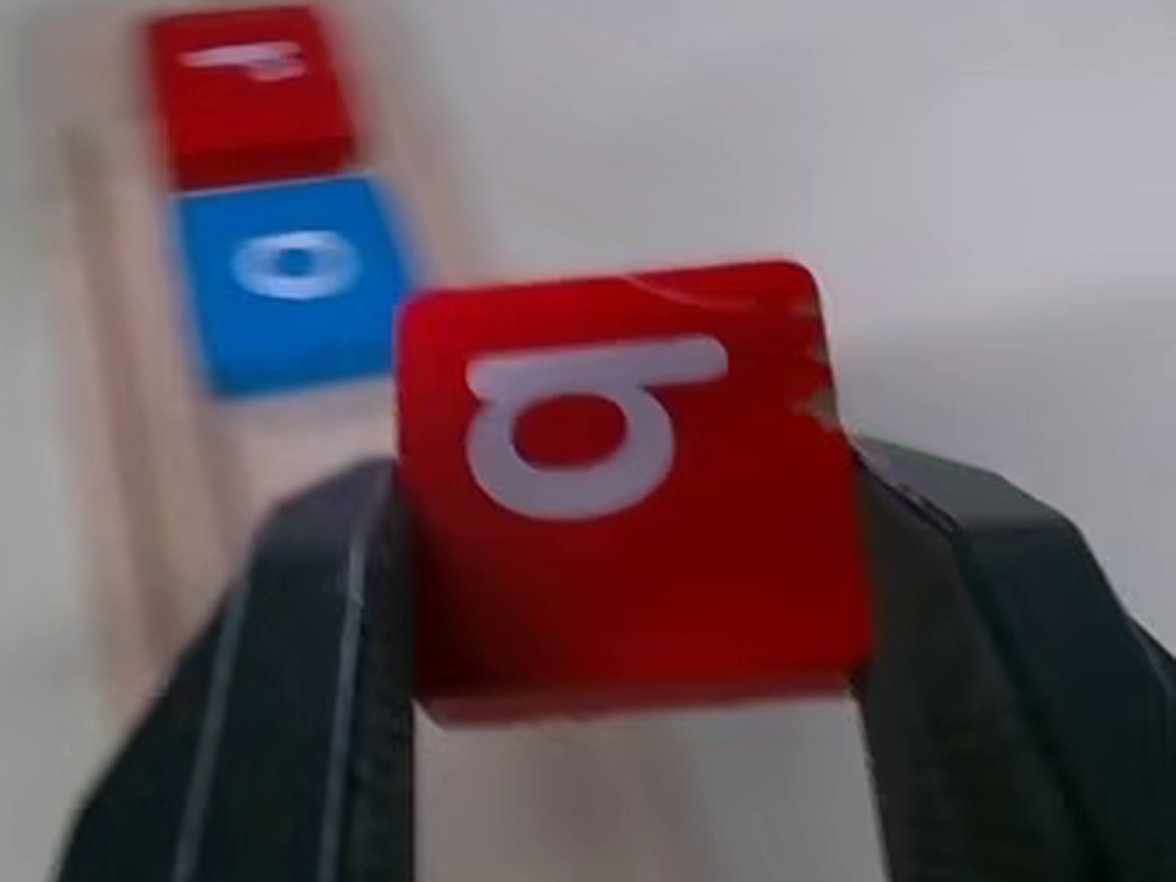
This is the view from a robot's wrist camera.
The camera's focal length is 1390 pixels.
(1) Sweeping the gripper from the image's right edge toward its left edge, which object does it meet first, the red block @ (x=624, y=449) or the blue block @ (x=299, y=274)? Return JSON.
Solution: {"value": "the red block"}
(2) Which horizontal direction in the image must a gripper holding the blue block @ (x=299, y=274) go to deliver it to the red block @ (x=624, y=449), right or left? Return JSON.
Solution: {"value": "right"}
